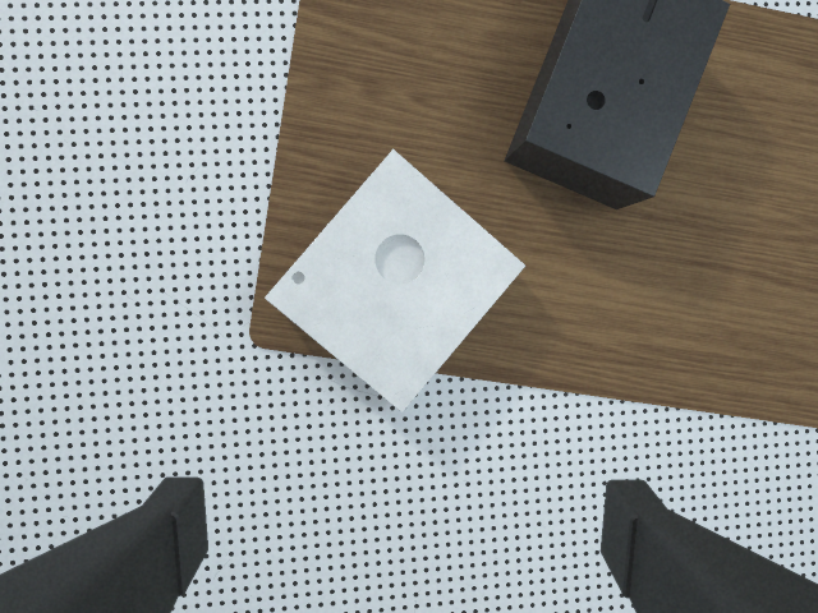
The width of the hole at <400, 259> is 4.1 centimeters.
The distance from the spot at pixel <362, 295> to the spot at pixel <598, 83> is 25.0 centimeters.
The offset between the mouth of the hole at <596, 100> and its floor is 1.2 centimeters.
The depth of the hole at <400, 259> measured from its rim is 0.6 centimeters.
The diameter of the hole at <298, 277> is 1.0 centimeters.
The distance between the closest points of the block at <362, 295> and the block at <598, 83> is 6.7 centimeters.
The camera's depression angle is 85 deg.
